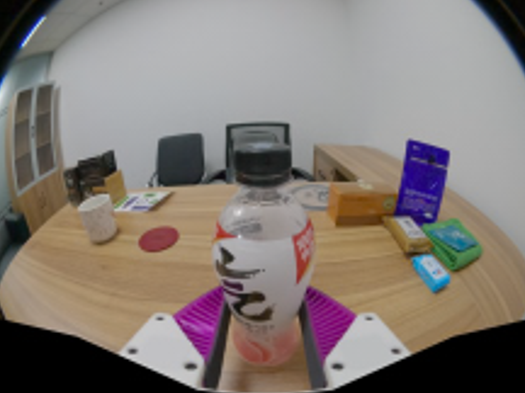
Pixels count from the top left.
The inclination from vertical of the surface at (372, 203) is 3 degrees.
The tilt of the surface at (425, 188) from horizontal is 79 degrees.
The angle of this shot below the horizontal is 23 degrees.
